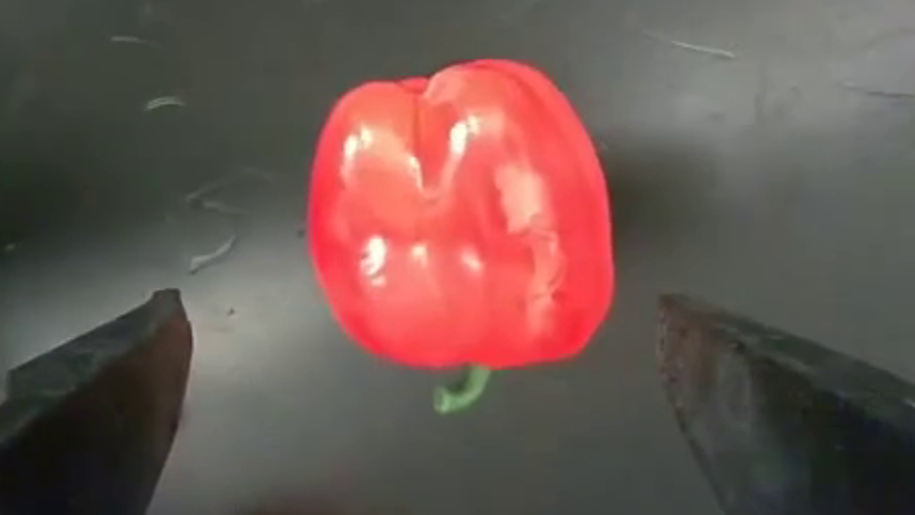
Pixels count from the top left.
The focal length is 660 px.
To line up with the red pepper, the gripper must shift right.
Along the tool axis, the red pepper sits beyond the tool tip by 4 cm.
